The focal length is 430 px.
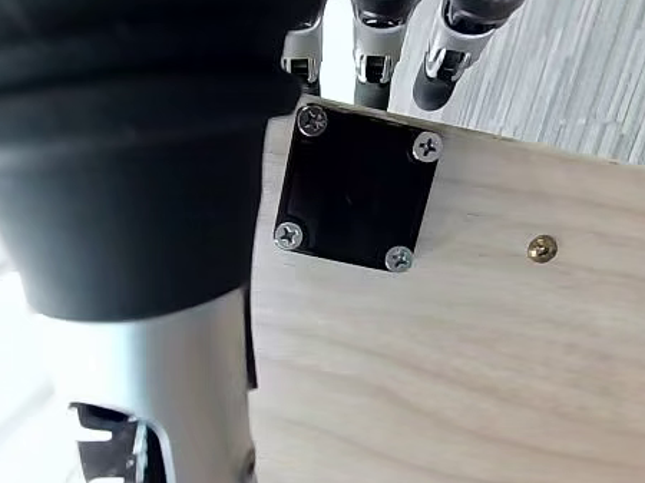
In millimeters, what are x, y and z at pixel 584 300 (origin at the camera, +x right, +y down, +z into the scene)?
(109, 24, 183)

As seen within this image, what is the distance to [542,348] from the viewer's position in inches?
7.35

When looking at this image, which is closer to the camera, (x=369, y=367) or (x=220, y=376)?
(x=220, y=376)

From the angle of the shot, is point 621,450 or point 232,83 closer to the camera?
point 232,83

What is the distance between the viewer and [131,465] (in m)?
0.068

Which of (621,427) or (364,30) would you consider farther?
(621,427)

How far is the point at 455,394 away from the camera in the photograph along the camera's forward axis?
19.1 centimetres

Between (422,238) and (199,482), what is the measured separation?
0.122 meters

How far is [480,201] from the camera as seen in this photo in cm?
16.4

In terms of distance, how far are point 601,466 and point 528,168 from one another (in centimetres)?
14.3

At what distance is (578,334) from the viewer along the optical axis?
0.186m

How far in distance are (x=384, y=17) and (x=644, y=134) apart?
1.270m

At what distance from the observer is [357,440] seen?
19.4cm

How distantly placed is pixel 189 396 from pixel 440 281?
0.423 ft

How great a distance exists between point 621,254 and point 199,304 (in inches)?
7.23

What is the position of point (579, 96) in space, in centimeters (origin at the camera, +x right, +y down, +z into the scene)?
(74.1, -41.8, 125.0)

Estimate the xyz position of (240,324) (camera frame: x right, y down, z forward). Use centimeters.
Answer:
(-1.4, 1.4, 7.4)

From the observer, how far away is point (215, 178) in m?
0.060

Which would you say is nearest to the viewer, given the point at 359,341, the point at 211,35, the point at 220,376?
the point at 211,35

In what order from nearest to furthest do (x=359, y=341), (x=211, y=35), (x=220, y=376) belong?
(x=211, y=35), (x=220, y=376), (x=359, y=341)

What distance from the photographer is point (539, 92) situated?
4.440 feet

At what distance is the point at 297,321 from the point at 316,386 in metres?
0.032

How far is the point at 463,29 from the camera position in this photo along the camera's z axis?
14.5 centimetres
